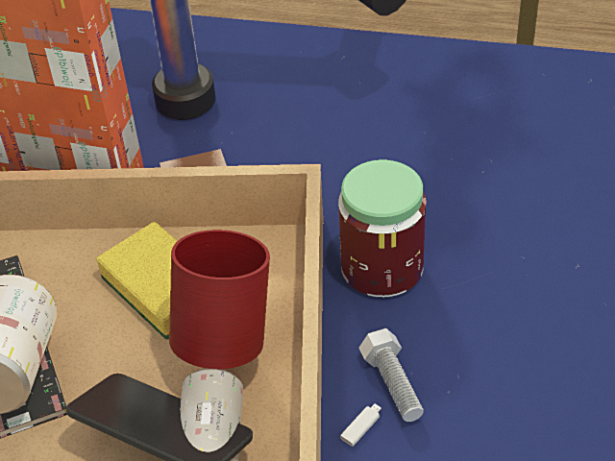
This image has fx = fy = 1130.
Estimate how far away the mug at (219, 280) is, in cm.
99.9
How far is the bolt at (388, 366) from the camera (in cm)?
103.7
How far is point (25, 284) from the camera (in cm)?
101.3
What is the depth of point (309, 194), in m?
1.087
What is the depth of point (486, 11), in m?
2.813
